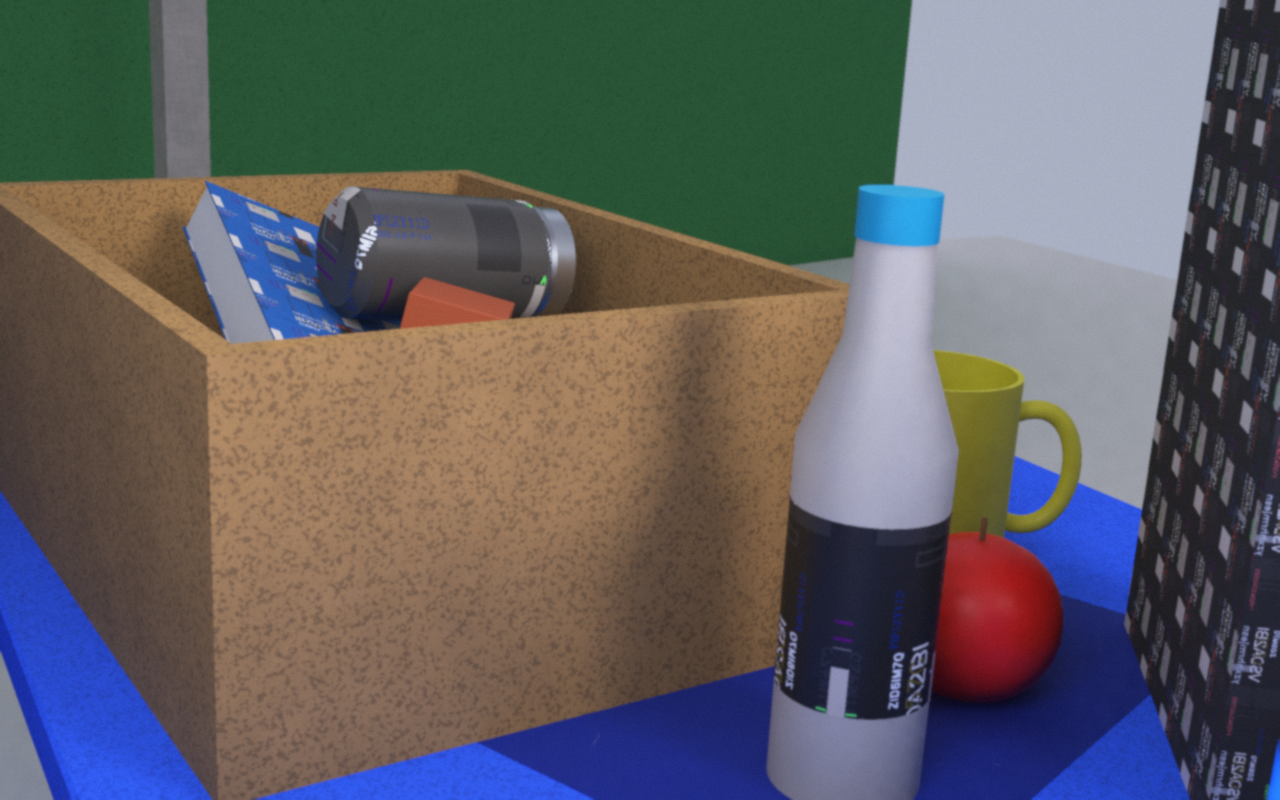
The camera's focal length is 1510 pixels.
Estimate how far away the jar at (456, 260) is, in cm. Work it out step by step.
Real size ~ 13.2 cm
Opposite edges: (316, 249), (575, 271)
Size in pixels = sqrt((575 - 316)**2 + (271 - 249)**2) = 260 px
Distance = focal length * real size / size in pixels = 1510 * 13.2 / 260 = 76.7 cm
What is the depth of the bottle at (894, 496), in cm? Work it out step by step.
Real size ~ 5.8 cm
Opposite edges: (791, 487), (952, 502)
Size in pixels = sqrt((952 - 791)**2 + (502 - 487)**2) = 162 px
Distance = focal length * real size / size in pixels = 1510 * 5.8 / 162 = 54.1 cm
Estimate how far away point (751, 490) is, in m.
0.652
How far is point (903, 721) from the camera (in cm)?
56.2
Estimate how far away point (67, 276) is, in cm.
65.7
